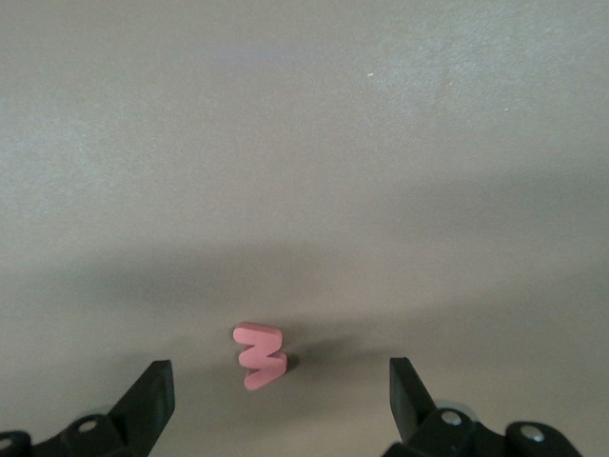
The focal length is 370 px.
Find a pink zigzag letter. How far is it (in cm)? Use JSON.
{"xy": [261, 356], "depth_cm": 19.3}
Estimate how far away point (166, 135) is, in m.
0.18
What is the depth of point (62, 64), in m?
0.18
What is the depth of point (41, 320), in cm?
20.2
